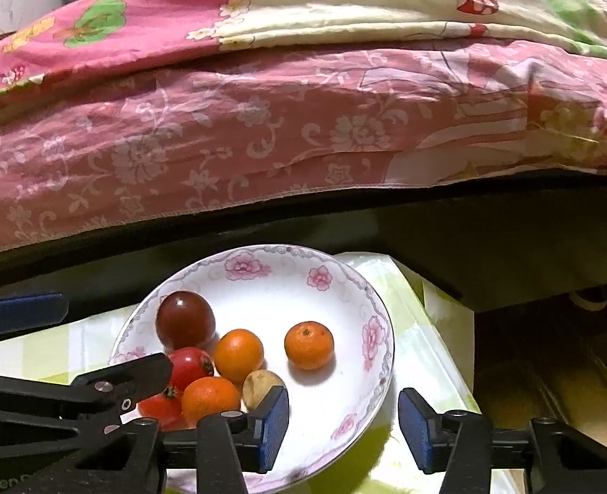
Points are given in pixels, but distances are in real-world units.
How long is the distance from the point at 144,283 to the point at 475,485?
308mm

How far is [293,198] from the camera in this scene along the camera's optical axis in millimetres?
315

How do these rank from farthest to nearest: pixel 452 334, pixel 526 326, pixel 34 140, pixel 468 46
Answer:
pixel 526 326 > pixel 452 334 > pixel 468 46 > pixel 34 140

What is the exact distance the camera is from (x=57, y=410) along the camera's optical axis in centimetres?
10.6

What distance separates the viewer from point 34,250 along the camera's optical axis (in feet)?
0.968

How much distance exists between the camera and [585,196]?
32.1 centimetres

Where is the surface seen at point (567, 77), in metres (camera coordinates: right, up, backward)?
(0.230, 0.163, -0.279)

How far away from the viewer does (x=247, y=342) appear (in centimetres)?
23.6

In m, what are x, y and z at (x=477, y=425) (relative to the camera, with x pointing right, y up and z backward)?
(0.041, -0.042, -0.081)

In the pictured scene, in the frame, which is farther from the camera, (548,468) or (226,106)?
(226,106)

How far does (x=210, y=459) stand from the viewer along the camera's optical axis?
70 millimetres

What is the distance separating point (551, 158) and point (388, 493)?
303mm

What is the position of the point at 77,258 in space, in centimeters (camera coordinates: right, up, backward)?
(-19.1, -0.4, -29.8)

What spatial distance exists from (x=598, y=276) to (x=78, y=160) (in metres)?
0.550

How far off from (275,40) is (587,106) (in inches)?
10.70

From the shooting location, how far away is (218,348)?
23.7cm

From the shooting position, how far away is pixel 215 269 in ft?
0.968

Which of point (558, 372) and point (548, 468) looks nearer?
point (548, 468)

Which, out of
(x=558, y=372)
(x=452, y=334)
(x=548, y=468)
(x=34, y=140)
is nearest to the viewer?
(x=548, y=468)

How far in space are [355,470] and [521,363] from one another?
0.466m

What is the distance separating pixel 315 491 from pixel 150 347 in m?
0.150

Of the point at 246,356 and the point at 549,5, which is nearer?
the point at 246,356

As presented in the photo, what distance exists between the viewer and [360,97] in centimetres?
27.2
